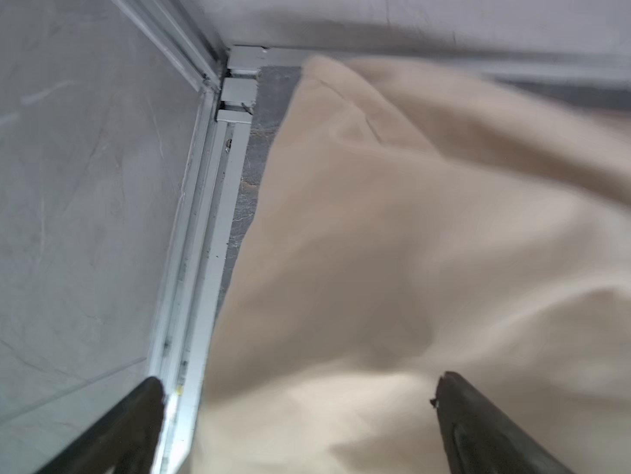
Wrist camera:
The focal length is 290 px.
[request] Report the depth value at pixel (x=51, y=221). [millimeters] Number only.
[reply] 175
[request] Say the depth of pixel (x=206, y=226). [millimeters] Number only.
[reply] 263
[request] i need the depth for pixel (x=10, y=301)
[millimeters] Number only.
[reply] 160
